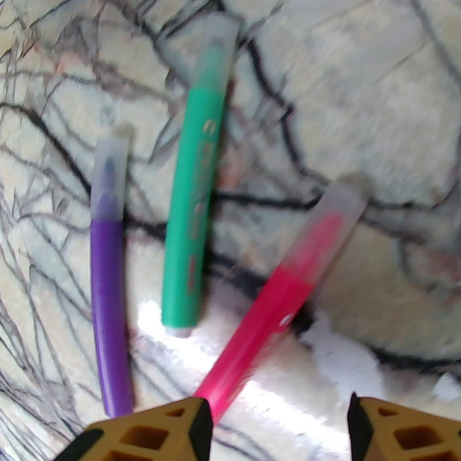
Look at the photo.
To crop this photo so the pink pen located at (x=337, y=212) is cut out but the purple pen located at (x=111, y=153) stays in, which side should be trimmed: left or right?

right

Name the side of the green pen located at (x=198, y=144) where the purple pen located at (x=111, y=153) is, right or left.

left

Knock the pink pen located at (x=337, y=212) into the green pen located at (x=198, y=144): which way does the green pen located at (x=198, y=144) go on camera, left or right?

left

